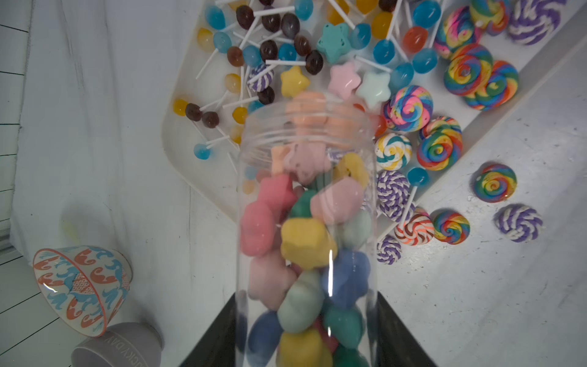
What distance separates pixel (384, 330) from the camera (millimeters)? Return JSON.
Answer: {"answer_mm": 72}
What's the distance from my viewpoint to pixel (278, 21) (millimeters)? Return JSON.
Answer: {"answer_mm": 148}
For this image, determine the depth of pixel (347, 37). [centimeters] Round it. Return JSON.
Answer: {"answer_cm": 14}
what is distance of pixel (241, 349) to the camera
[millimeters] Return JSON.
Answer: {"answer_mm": 69}
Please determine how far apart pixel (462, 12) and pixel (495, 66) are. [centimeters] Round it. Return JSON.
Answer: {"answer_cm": 4}
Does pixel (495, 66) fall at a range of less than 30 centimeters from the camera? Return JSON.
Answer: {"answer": true}
